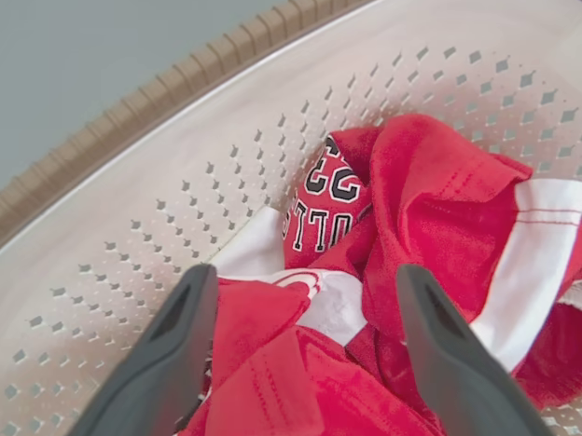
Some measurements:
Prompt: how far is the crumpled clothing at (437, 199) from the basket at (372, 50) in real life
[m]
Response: 0.080 m

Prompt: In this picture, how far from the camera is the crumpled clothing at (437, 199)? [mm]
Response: 197 mm

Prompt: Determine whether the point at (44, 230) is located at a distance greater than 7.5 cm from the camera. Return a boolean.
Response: True

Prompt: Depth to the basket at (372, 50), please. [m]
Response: 0.220 m

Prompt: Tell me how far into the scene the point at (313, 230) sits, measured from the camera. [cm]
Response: 22.7 cm

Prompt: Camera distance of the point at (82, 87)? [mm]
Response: 347 mm

